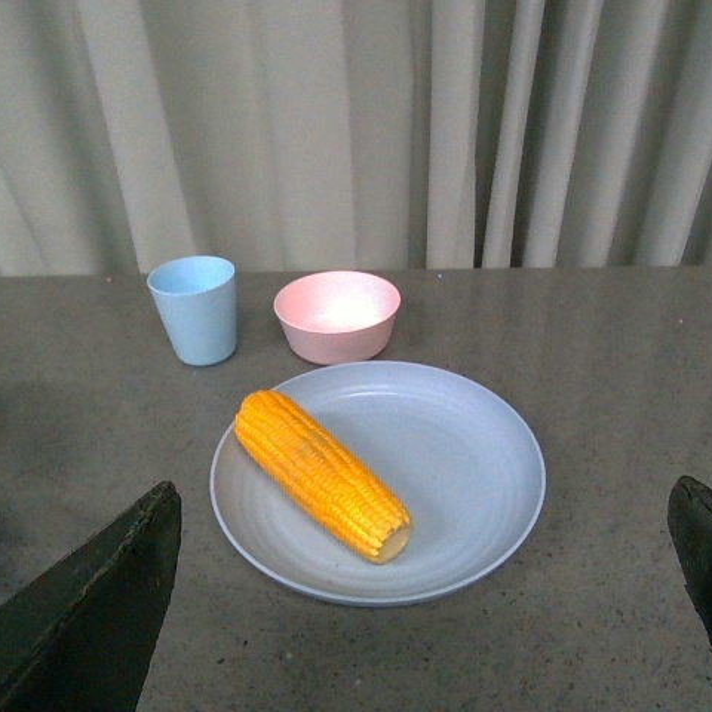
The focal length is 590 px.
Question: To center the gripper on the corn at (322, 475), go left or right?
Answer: left

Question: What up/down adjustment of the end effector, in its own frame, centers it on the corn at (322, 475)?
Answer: down by 17.7 centimetres

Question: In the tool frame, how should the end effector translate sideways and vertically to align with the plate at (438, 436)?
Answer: right by 4.0 centimetres / down by 20.9 centimetres

